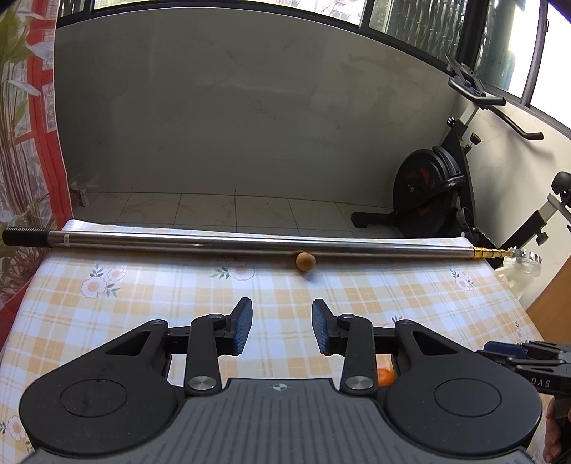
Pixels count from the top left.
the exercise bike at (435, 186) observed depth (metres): 1.08
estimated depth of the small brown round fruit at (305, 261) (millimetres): 383
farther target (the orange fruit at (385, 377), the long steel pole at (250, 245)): long steel pole
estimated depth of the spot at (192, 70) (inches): 38
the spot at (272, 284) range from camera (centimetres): 36
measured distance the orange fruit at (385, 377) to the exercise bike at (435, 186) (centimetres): 112
